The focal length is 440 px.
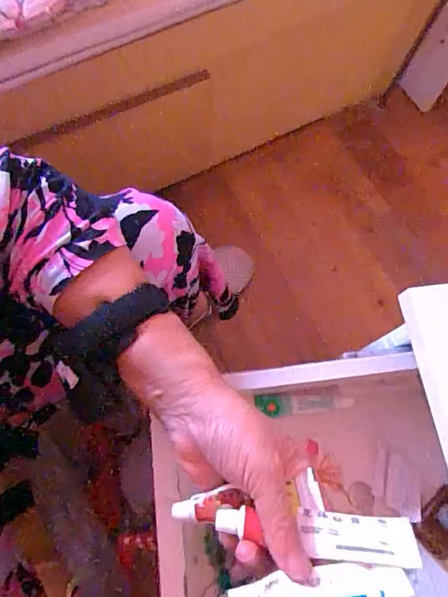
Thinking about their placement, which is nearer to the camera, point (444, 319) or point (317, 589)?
point (317, 589)

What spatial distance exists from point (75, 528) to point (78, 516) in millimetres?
16

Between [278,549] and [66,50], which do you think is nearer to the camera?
[278,549]

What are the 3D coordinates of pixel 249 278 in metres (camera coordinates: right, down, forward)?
(0.051, -0.044, 0.894)

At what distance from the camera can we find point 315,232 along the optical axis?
0.917 metres

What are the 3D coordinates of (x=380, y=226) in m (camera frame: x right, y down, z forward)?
(0.320, -0.152, 0.922)

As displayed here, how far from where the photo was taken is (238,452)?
0.897 feet

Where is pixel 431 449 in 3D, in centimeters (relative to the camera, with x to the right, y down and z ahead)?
(20.2, 14.5, 46.3)

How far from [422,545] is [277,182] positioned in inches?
27.15

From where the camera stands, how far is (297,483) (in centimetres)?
29.4

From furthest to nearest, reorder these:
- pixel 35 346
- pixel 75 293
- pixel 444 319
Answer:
pixel 35 346 > pixel 444 319 > pixel 75 293

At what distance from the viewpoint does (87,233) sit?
1.054 ft

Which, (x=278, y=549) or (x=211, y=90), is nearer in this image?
(x=278, y=549)

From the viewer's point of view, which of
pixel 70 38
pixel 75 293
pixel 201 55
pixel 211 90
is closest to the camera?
pixel 75 293

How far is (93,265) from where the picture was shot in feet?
1.026

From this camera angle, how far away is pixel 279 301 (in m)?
0.908

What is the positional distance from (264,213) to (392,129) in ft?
1.245

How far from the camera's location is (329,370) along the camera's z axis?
417mm

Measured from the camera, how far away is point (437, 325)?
360 millimetres

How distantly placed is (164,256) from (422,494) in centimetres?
33.6

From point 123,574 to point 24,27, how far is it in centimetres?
66.6

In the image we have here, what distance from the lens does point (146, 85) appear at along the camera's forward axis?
595mm

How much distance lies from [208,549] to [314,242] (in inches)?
24.80
